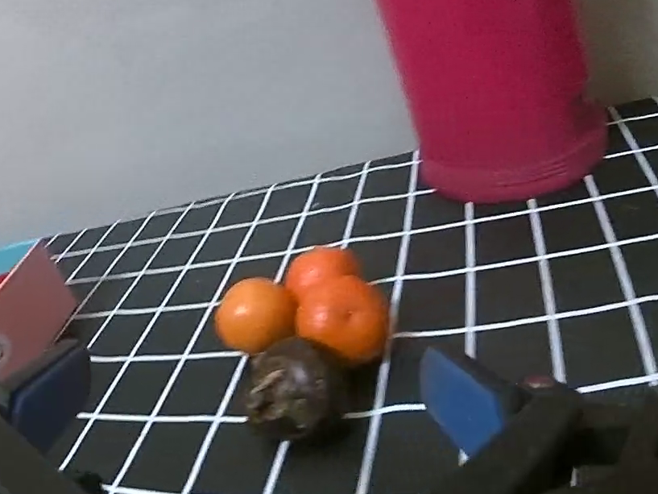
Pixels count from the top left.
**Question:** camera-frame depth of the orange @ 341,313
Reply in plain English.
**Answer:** The orange @ 341,313 has a depth from the camera of 10.1 inches.

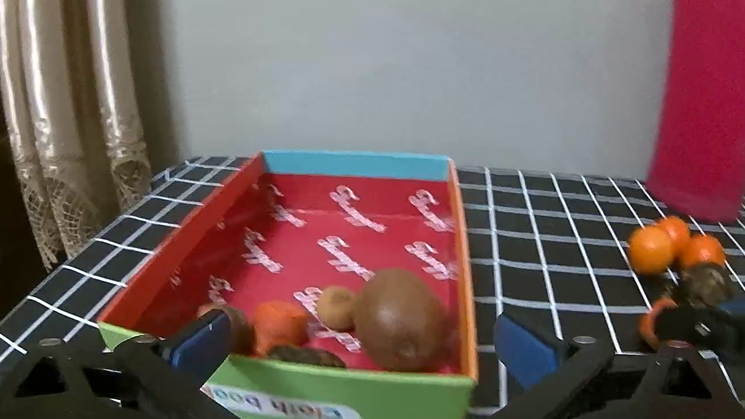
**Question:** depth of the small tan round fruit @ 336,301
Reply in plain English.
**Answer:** The small tan round fruit @ 336,301 has a depth from the camera of 9.6 inches.

